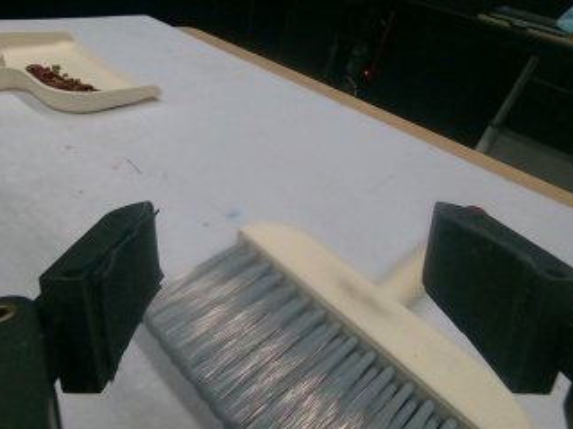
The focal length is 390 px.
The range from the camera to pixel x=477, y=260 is 0.084 meters.
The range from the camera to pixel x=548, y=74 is 1.384 meters.
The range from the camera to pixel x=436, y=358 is 0.175 meters.
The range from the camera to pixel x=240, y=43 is 1.500 meters.
